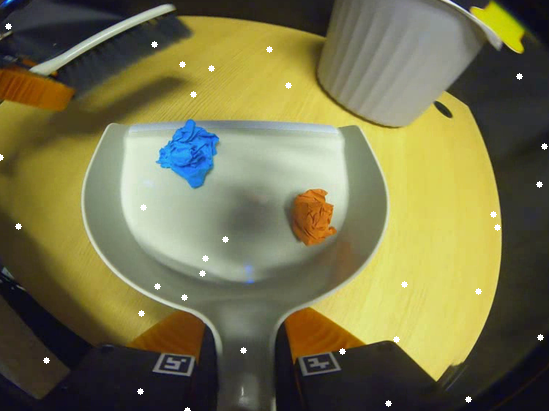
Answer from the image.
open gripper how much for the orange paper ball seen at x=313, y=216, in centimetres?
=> The orange paper ball seen at x=313, y=216: about 2.9 cm.
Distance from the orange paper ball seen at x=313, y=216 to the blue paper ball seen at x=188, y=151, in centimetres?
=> I get 10.0 cm.
